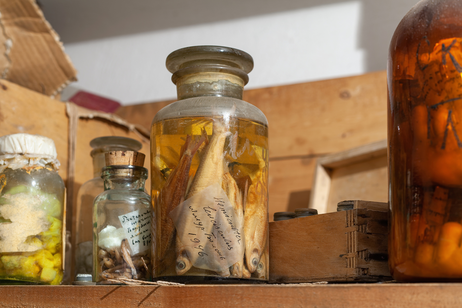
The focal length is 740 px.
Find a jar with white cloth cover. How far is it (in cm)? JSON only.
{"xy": [23, 213], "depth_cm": 78.0}
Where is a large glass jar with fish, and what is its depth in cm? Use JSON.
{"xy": [209, 173], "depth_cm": 69.3}
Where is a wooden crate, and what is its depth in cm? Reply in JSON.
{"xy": [331, 246], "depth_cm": 69.5}
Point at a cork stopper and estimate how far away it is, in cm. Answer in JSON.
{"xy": [124, 158], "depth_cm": 76.9}
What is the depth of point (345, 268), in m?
0.683
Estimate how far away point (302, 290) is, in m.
0.611
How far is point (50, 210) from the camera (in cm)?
80.4
